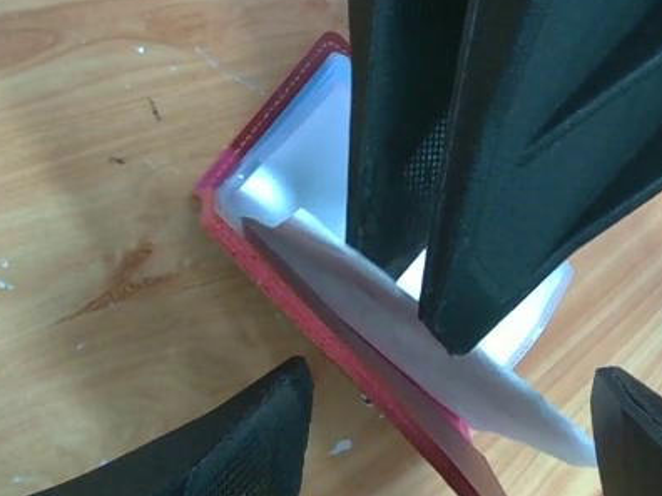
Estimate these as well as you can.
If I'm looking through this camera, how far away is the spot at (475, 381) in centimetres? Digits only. 14.0
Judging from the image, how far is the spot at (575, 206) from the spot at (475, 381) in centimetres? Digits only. 4.0
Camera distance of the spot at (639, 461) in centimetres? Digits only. 9.8
